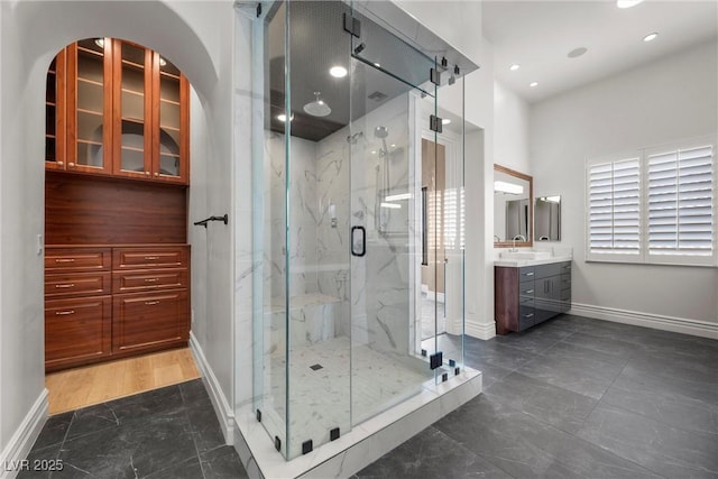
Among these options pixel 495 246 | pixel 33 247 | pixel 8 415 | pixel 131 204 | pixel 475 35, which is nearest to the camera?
pixel 8 415

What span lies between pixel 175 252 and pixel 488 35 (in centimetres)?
399

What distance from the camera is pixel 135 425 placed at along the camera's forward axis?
1.75m

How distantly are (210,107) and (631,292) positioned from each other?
511cm

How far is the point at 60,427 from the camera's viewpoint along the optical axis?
5.63ft

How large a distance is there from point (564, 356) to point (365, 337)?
6.26 ft

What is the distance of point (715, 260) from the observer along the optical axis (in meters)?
3.24

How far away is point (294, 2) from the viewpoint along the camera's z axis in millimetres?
1546

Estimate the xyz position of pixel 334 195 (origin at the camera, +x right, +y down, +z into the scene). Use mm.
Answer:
(-213, -386, 2611)

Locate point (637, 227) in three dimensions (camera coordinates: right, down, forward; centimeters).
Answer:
(353, -16, 375)

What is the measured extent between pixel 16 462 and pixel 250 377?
3.53 feet

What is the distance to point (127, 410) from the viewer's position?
191 cm

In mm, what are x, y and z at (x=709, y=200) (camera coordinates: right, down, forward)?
(3861, -432, 3262)

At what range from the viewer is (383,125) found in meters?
2.63

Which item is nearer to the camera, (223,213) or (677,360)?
(223,213)

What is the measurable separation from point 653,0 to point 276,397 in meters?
4.47

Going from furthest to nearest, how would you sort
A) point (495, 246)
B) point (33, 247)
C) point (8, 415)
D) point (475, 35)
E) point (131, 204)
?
point (495, 246), point (131, 204), point (475, 35), point (33, 247), point (8, 415)

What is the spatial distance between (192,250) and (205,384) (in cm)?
134

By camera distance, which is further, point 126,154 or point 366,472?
point 126,154

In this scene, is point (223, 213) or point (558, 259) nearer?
point (223, 213)

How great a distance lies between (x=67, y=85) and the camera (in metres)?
2.49

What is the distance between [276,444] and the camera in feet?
4.50

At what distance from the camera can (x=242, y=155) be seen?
161cm
